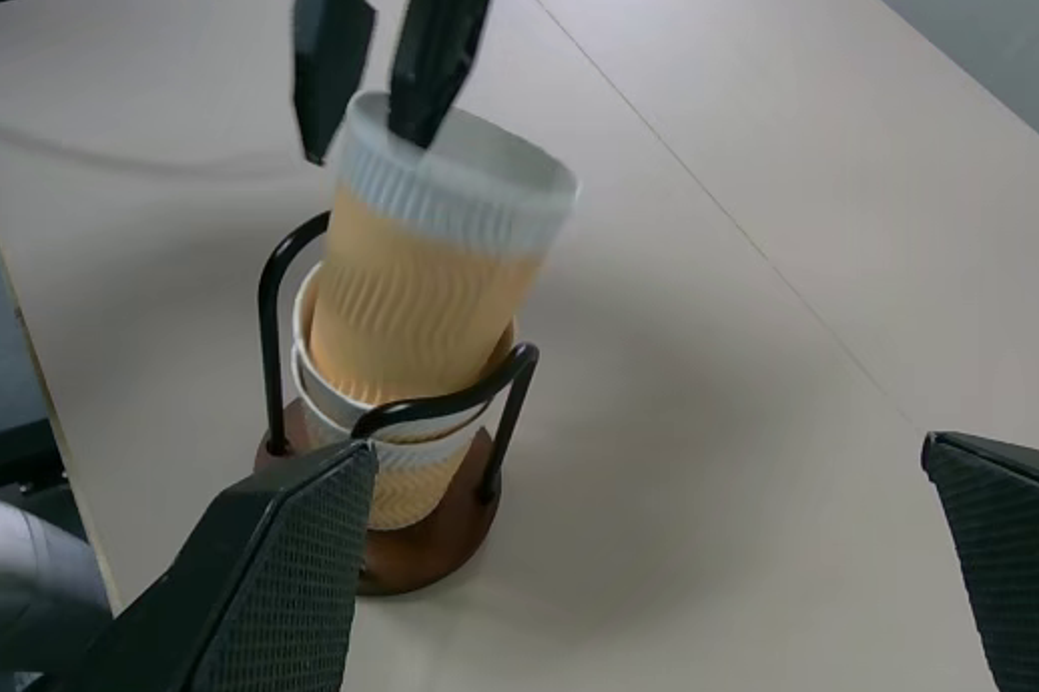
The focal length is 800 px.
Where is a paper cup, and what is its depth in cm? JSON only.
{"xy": [440, 237], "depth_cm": 21.1}
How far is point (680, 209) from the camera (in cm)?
50.6
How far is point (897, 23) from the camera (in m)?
0.751
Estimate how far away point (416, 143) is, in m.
0.216
